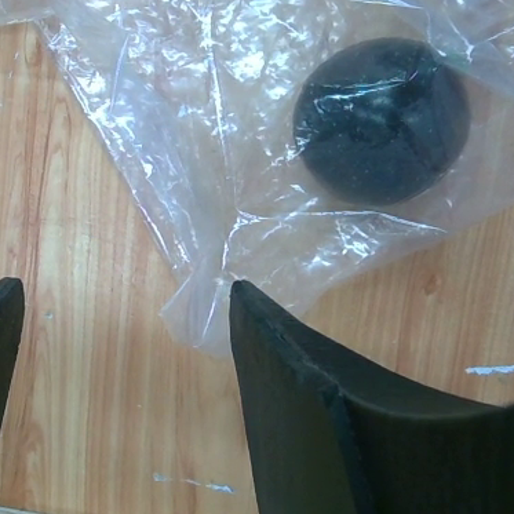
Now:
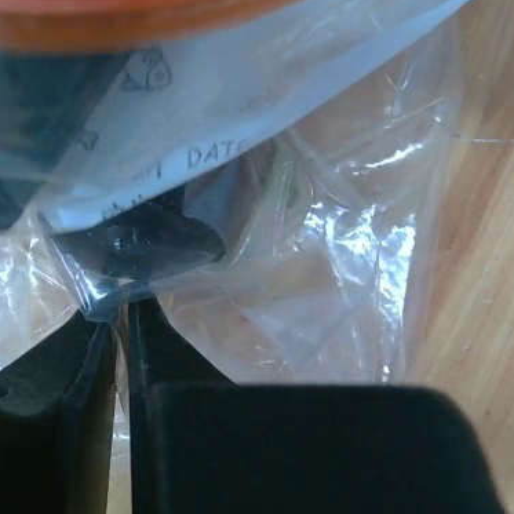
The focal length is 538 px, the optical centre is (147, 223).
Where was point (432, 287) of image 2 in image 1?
[487, 20]
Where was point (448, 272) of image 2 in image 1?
[497, 5]
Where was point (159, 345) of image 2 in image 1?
on the gripper
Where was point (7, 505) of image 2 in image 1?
on the gripper
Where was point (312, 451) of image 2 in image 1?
on the gripper
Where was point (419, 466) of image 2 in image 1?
on the gripper
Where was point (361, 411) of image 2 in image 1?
on the gripper
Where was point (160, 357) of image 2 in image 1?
on the gripper
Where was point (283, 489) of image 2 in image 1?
on the gripper
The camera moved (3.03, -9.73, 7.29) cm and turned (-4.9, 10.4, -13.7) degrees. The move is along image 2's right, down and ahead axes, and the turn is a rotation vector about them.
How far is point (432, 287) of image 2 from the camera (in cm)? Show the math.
Match in image 1: (487, 20)
Lens distortion: too large to triangulate
Depth ~ 17.6 cm
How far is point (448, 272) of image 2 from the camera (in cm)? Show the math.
Match in image 1: (497, 5)
Lens distortion: too large to triangulate
Depth ~ 17.5 cm
